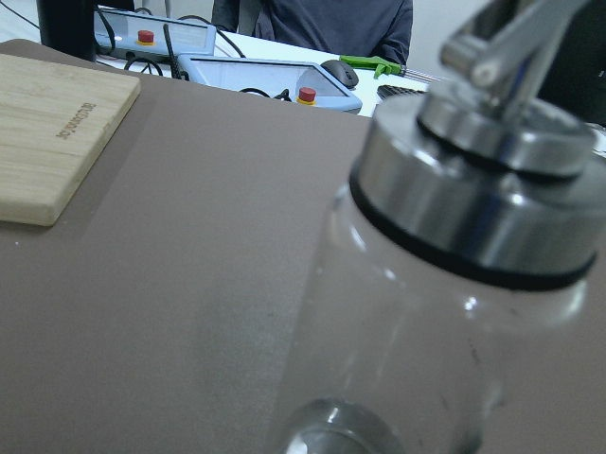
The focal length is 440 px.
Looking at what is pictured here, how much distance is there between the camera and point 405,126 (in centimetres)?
8.4

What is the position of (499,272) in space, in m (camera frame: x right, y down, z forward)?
(0.034, 0.008, 0.076)

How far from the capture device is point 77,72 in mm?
434

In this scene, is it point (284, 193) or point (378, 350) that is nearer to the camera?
point (378, 350)

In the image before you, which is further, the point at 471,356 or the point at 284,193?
the point at 284,193

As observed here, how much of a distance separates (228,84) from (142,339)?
1.988ft

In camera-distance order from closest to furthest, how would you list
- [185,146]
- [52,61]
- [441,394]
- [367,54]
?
[441,394], [185,146], [52,61], [367,54]

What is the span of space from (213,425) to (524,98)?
18.2cm

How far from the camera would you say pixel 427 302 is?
0.085m

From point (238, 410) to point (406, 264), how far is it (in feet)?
0.507

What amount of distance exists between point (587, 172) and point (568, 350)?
0.832 feet

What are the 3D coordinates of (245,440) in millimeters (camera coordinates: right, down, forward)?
(-26, 96, 195)

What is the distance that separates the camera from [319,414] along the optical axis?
0.587 feet

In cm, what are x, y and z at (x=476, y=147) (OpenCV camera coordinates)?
(3.0, -1.4, 7.6)

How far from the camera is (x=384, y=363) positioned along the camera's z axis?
0.120 metres

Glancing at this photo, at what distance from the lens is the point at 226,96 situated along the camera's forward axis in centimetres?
50.6

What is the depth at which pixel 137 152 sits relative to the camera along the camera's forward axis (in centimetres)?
36.9

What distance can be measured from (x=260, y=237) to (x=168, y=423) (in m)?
0.146

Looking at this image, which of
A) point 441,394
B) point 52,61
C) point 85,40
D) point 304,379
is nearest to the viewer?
point 441,394

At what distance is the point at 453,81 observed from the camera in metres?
0.087

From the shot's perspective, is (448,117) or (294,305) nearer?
(448,117)

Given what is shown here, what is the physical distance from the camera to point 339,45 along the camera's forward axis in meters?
1.339
